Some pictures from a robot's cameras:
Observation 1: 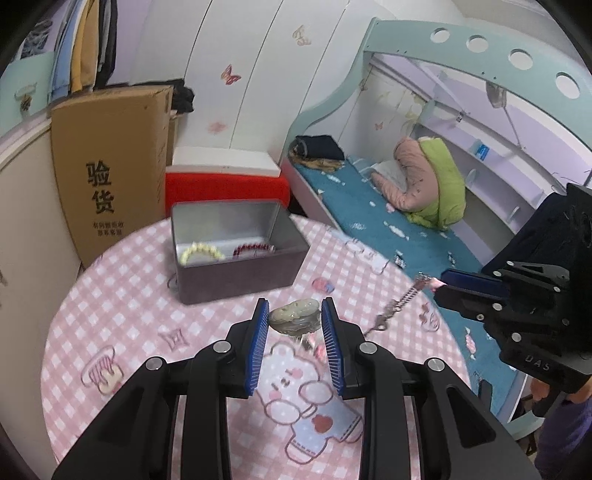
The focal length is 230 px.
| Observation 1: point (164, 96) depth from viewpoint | 58 cm. |
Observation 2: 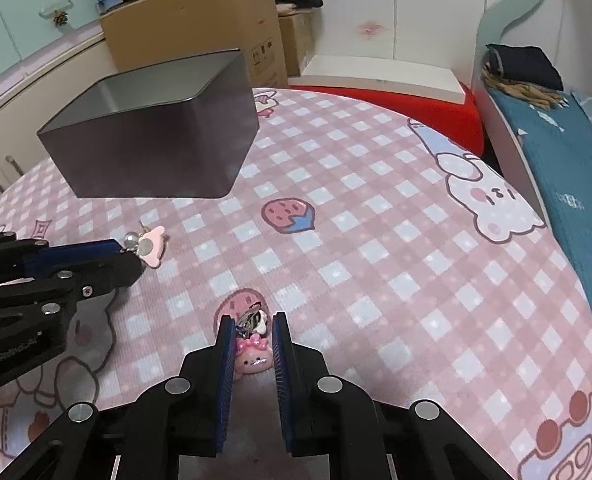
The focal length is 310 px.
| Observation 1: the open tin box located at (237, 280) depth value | 23 cm. |
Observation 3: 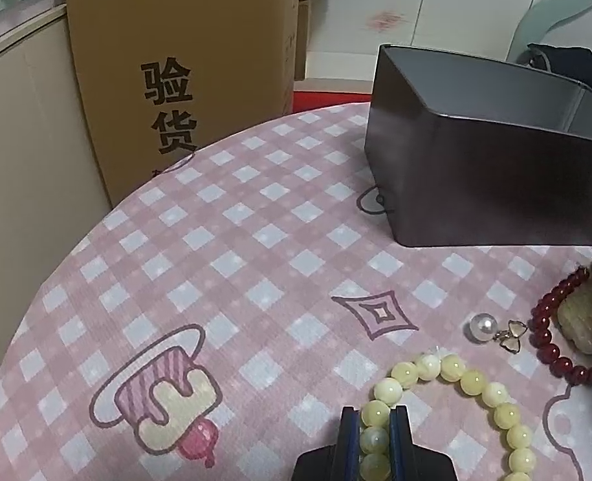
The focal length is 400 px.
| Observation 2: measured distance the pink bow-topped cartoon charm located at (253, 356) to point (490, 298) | 12 cm. |
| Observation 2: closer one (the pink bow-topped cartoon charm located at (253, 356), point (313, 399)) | Point (313, 399). |
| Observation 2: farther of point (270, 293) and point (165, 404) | Point (270, 293). |
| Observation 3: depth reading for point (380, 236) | 19 cm. |
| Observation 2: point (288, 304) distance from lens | 14 cm. |
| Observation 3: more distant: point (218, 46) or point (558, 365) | Point (218, 46). |
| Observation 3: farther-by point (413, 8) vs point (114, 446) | 114 cm. |
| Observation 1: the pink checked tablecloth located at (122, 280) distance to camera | 21 cm. |
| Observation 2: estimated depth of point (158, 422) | 6 cm. |
